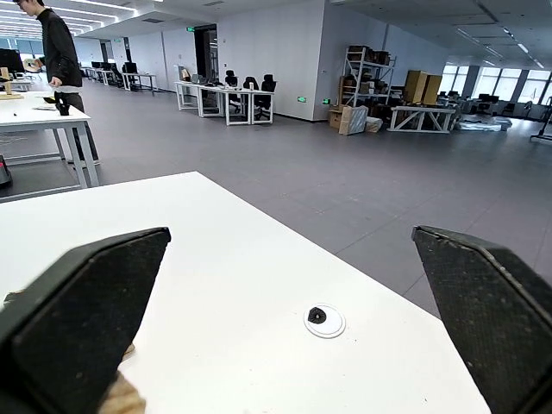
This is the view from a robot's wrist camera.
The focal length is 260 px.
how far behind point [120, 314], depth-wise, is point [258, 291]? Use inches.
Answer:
13.4 in
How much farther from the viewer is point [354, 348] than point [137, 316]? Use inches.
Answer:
10.1 in
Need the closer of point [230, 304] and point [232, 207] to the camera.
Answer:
Point [230, 304]
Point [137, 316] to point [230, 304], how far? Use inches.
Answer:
12.7 in
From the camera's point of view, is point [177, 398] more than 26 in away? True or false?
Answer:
False
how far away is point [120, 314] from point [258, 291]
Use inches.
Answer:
13.9 in
